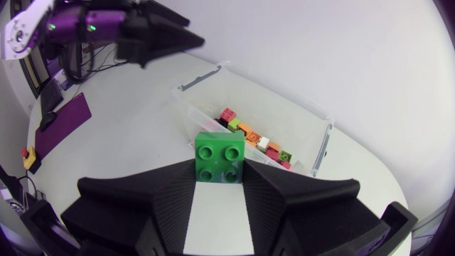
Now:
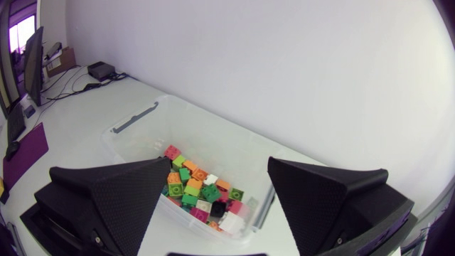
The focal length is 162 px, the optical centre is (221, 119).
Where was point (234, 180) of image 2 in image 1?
[283, 144]
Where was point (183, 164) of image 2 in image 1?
[238, 126]
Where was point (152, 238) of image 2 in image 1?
[204, 195]
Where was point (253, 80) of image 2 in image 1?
[301, 56]
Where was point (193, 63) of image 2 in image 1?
[244, 37]
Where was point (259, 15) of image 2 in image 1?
out of view
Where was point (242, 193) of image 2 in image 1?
[290, 155]
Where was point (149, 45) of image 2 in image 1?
[198, 19]
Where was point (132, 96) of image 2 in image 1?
[180, 66]
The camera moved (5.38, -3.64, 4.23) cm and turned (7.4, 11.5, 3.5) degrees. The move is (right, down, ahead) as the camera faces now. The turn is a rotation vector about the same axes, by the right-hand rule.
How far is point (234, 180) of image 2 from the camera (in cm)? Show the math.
In image 1: (283, 144)
Lens distortion: too large to triangulate
Depth by eye ≈ 34.3 cm
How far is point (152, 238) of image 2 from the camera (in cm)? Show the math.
In image 1: (204, 195)
Lens distortion: too large to triangulate
Depth by eye ≈ 24.4 cm
